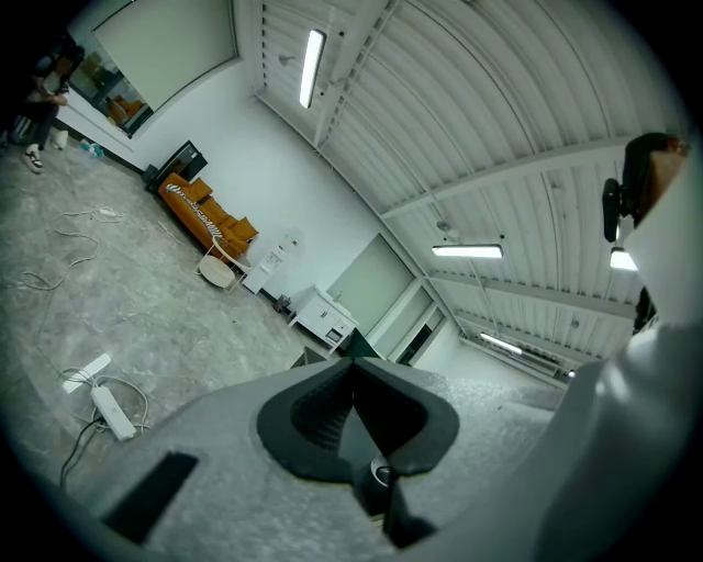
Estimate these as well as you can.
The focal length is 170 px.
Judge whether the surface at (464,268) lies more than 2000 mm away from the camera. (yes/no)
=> Yes
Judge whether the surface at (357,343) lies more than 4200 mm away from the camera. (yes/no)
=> No
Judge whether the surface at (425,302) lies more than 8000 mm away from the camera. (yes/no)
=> No
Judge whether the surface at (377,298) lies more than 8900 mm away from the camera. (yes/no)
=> No
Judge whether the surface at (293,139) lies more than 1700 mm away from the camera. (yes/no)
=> Yes
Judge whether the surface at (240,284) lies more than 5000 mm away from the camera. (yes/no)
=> No
